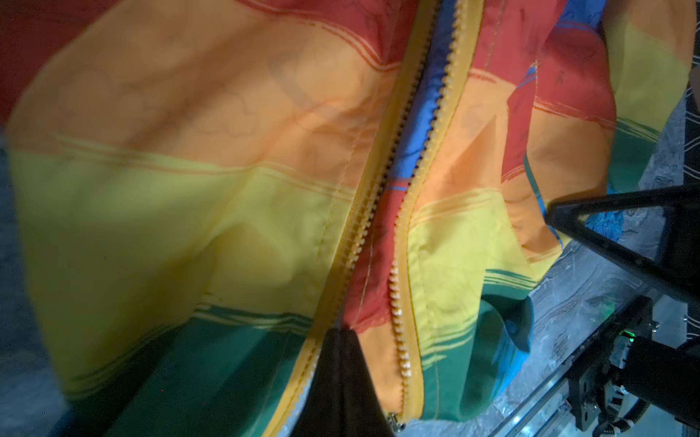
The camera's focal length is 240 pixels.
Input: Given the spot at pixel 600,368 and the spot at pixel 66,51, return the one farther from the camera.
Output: the spot at pixel 600,368
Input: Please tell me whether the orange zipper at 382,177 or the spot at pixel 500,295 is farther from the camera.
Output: the spot at pixel 500,295
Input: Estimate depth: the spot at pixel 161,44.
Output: about 0.08 m
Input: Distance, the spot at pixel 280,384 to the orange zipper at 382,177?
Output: about 0.09 m
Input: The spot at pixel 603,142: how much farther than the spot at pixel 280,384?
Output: about 0.07 m
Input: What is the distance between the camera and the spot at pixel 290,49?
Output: about 0.08 m
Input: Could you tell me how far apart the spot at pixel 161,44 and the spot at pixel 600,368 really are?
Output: about 0.45 m
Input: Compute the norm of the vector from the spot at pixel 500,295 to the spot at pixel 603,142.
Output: about 0.12 m
